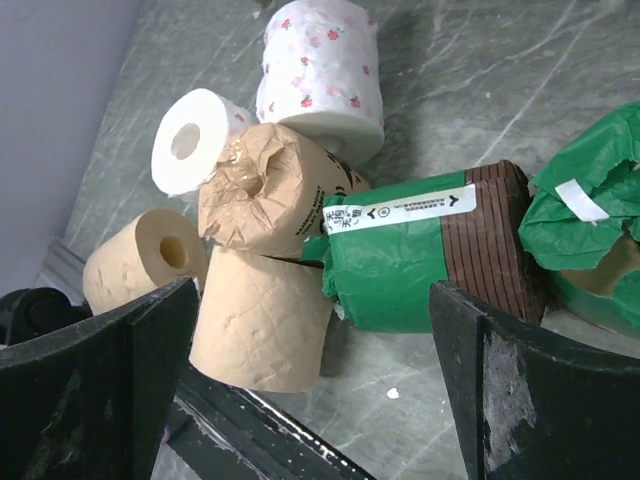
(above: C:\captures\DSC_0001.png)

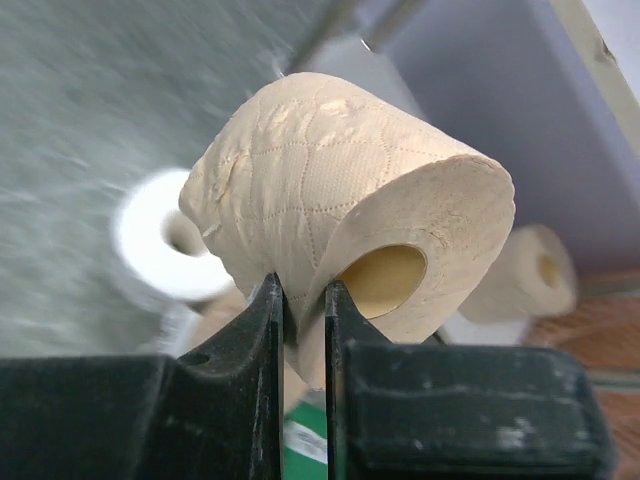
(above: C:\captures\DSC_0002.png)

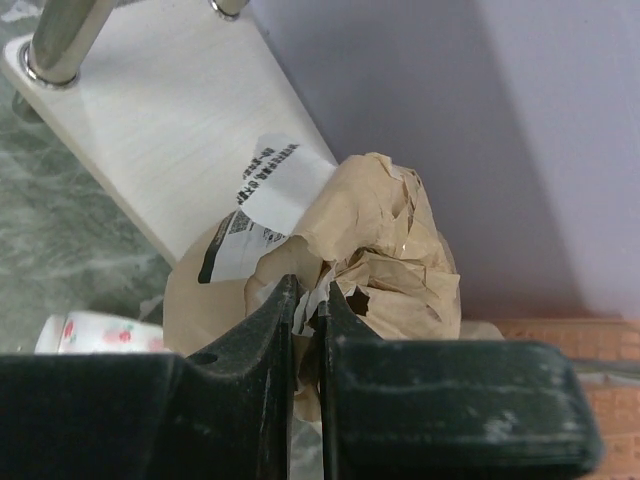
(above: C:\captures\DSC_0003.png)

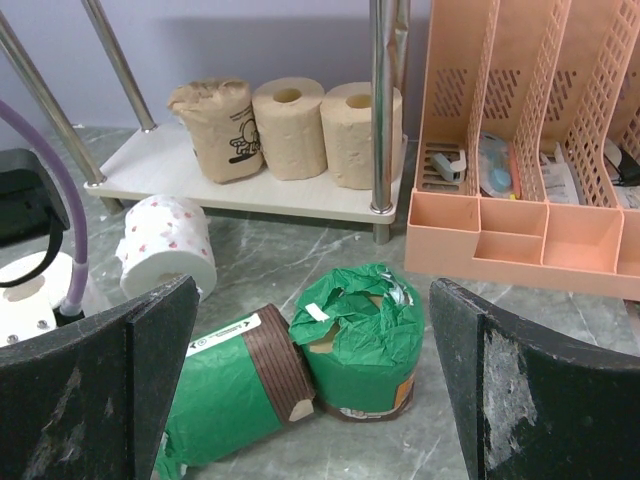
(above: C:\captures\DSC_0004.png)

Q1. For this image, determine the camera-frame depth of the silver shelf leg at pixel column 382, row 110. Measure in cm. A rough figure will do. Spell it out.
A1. Forty-two centimetres.

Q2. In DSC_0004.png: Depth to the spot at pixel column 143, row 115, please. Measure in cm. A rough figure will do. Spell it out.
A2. Seventy-one centimetres.

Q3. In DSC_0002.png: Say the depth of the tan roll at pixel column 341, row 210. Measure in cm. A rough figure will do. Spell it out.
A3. Twelve centimetres.

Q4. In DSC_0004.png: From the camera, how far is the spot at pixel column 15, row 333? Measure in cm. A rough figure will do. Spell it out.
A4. Thirty-nine centimetres.

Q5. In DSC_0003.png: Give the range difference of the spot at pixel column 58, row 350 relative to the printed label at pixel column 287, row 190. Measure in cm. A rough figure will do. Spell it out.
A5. Six centimetres.

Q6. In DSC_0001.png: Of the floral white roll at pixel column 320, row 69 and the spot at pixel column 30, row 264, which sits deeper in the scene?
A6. The spot at pixel column 30, row 264.

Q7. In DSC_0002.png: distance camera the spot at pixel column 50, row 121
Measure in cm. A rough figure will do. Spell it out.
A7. Thirty-nine centimetres.

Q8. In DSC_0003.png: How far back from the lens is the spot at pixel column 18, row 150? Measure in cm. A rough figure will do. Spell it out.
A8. Twenty-seven centimetres.

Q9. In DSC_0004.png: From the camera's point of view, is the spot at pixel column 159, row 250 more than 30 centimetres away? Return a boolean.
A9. True

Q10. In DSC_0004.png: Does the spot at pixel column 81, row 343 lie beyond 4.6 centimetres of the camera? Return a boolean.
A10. True

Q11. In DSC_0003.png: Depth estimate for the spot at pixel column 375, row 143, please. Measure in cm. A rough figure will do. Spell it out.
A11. Forty-nine centimetres.

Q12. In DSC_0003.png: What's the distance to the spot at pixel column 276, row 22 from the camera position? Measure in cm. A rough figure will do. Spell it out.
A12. Forty-five centimetres.

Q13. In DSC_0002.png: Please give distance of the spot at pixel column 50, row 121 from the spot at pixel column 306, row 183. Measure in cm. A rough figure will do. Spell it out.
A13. Thirty-nine centimetres.

